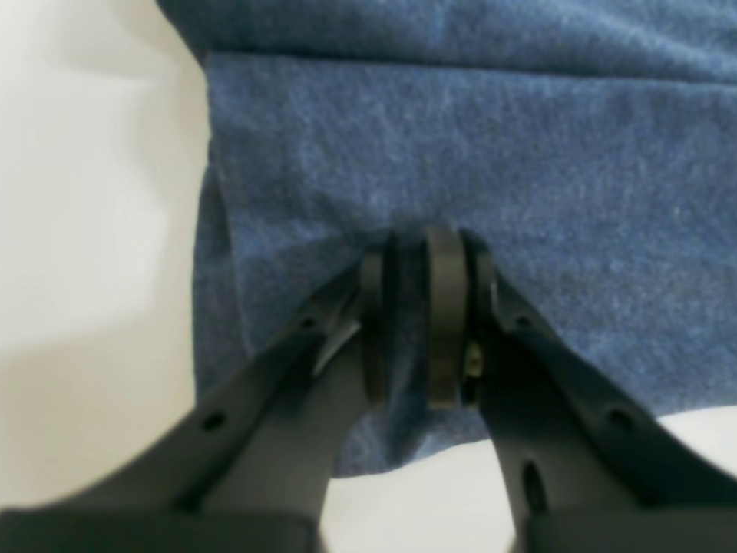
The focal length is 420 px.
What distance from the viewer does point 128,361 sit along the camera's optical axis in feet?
0.40

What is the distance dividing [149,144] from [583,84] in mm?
121

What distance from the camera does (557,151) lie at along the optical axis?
11.2 cm

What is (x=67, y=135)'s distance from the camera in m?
0.12

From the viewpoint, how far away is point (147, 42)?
0.12 meters

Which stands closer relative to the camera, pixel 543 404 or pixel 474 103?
pixel 543 404

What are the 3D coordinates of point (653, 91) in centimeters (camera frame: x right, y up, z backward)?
(8.3, 5.4, -11.1)

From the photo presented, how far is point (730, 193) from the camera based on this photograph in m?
0.11

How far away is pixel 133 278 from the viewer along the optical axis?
121 millimetres

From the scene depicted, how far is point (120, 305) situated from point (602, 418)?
12.0cm

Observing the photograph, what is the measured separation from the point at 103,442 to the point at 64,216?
0.06m

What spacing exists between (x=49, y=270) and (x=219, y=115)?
62mm

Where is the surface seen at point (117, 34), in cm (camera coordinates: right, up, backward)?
(-6.7, 6.5, -12.1)

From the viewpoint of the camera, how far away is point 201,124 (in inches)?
4.64

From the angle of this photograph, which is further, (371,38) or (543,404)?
(371,38)

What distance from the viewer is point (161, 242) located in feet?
0.40

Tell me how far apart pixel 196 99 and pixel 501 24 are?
0.09 meters

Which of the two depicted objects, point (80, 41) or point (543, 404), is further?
point (80, 41)

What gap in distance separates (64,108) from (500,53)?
0.390ft

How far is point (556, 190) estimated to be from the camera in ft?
0.37

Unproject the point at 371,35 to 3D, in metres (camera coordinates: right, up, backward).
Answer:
(0.001, 0.064, -0.112)
